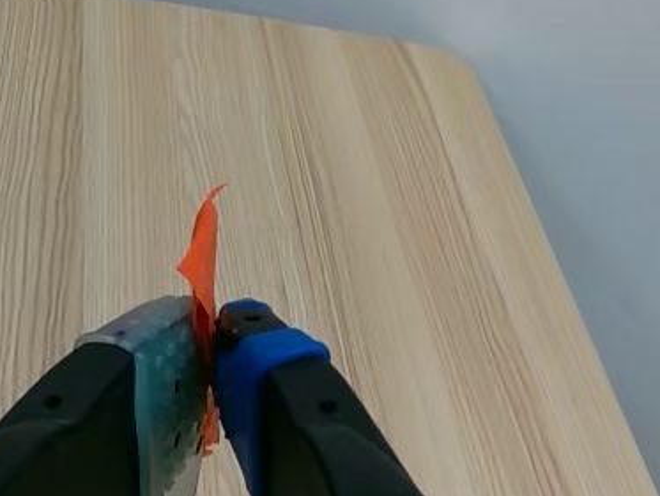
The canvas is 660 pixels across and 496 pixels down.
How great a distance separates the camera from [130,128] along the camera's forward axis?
541 millimetres

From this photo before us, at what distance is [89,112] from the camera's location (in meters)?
0.537

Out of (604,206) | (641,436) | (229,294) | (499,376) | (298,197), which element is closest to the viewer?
(229,294)

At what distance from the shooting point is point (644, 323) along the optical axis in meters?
0.866

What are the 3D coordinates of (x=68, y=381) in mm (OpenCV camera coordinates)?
(-35, 18, 89)

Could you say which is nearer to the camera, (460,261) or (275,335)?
(275,335)

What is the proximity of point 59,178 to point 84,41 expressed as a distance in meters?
0.152

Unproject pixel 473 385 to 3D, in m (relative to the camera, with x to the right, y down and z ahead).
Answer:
(0.102, 0.099, 0.499)

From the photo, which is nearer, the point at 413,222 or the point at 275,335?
the point at 275,335

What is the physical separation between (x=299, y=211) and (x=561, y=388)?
240mm

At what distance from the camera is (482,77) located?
760 millimetres

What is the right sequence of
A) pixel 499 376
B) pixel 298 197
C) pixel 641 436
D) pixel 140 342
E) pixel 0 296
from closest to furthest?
pixel 140 342, pixel 0 296, pixel 499 376, pixel 298 197, pixel 641 436

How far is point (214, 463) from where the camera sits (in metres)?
0.399

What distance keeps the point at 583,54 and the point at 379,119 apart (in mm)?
219

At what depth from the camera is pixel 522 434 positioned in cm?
48.8

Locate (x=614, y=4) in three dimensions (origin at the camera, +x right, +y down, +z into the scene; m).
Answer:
(0.259, -0.221, 0.669)

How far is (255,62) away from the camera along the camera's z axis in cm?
64.0

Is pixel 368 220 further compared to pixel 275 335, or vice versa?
pixel 368 220

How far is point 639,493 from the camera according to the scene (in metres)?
0.490

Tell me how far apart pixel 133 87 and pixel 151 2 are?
0.388ft

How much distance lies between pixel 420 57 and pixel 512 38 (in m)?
0.092

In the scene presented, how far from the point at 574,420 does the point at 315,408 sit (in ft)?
1.542

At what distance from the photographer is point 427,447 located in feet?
1.494
